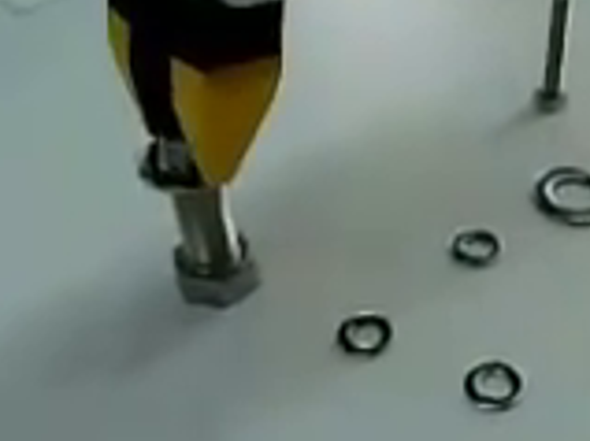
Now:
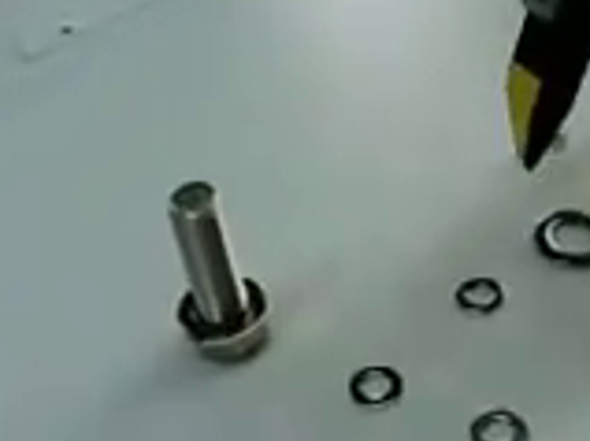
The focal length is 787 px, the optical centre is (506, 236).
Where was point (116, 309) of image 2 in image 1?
[96, 259]
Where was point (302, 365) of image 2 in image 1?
[289, 312]
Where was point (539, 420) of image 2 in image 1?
[535, 374]
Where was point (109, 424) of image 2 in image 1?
[85, 371]
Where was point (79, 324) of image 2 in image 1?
[59, 271]
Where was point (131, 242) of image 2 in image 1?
[117, 191]
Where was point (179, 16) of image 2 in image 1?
out of view
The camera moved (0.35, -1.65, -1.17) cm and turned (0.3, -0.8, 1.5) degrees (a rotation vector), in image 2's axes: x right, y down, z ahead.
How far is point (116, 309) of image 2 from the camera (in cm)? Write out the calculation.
In image 1: (96, 259)
Lens distortion: too large to triangulate
Depth ≈ 30.0 cm
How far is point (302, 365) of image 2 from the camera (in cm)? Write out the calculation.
In image 1: (289, 312)
Lens distortion: too large to triangulate
Depth ≈ 28.4 cm
